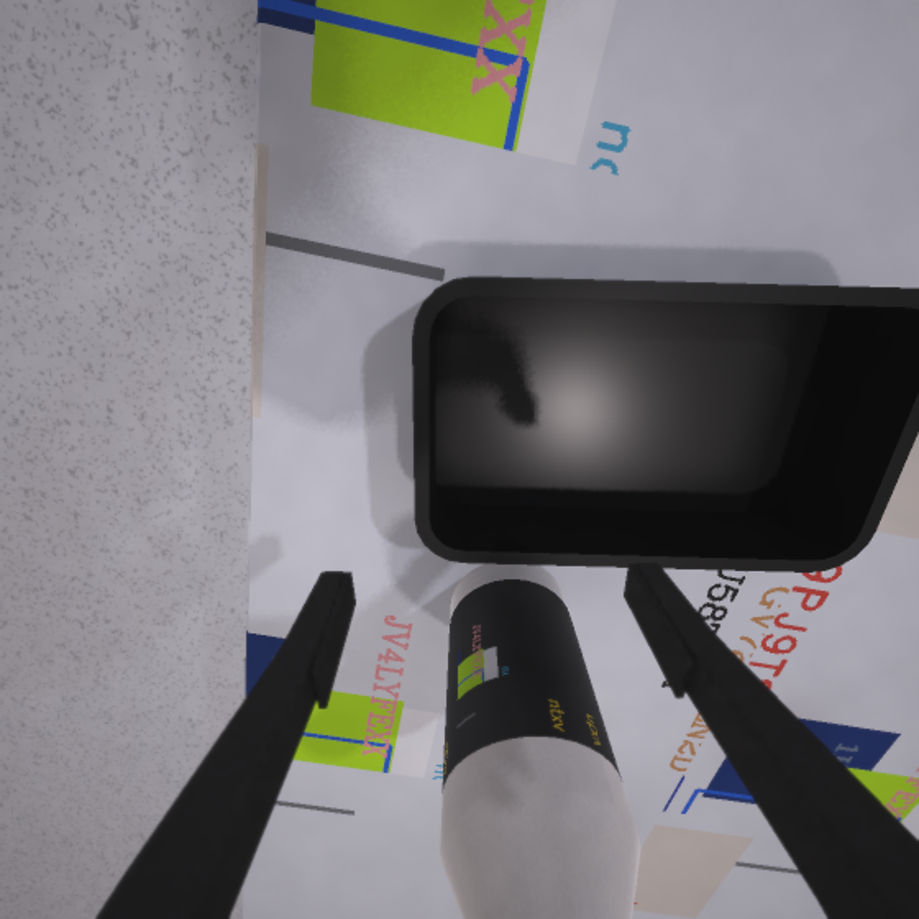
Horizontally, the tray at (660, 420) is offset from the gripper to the right.
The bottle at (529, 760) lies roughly 5 cm from the fingertips.
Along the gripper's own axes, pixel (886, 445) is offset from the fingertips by 14 cm right, 2 cm up and 4 cm forward.
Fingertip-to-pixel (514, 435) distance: 8 cm.
